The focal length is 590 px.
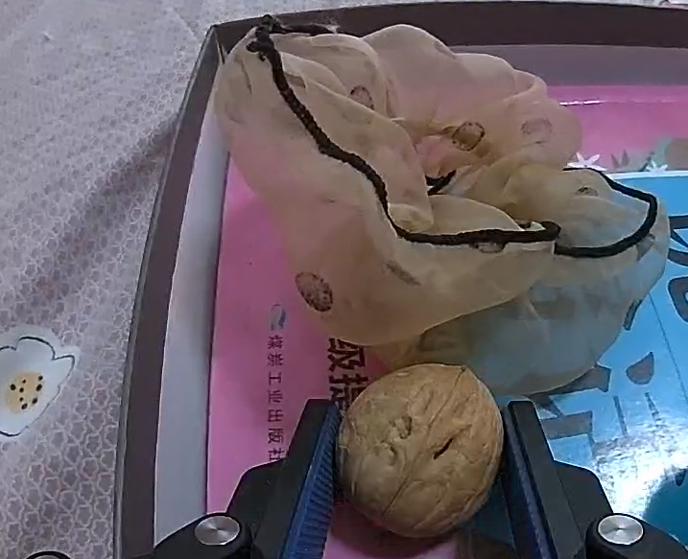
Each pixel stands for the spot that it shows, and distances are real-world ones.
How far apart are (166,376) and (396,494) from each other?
58 mm

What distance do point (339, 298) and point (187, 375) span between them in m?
0.047

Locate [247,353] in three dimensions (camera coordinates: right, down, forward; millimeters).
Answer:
(-24, 18, 147)

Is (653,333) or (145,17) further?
(145,17)

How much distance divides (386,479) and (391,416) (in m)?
0.012

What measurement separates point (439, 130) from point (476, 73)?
1.9cm

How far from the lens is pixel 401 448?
101mm

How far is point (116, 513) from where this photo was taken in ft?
0.325

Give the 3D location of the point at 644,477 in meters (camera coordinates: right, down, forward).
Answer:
(0.067, 0.046, 0.117)

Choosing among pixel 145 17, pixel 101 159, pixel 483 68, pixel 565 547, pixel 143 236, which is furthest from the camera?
pixel 145 17

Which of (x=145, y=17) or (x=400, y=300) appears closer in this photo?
(x=400, y=300)

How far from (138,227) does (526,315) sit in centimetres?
11.5

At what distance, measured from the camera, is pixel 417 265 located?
104 millimetres

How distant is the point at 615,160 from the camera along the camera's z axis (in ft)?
0.572

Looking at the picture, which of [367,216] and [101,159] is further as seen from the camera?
[101,159]

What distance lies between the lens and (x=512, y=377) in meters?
0.125

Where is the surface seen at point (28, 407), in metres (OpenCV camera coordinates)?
(-0.085, 0.034, 0.140)

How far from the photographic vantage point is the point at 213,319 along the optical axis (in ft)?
0.503

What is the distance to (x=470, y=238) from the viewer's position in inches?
4.22

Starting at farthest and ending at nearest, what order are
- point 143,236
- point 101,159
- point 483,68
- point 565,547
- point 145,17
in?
1. point 145,17
2. point 101,159
3. point 143,236
4. point 483,68
5. point 565,547

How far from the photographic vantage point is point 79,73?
0.224 metres

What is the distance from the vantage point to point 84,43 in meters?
0.238

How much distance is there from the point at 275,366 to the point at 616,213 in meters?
0.089
